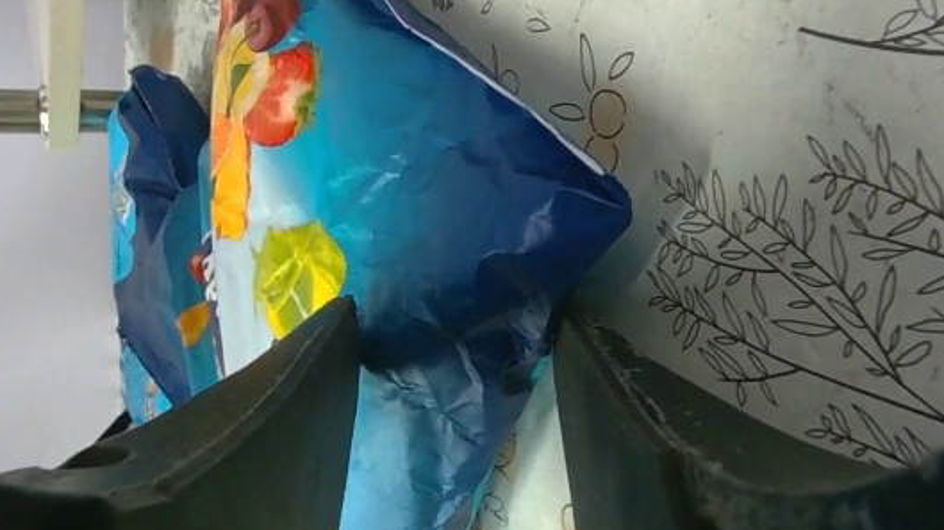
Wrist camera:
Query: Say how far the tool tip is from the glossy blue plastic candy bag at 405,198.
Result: It measures 2.5 cm.
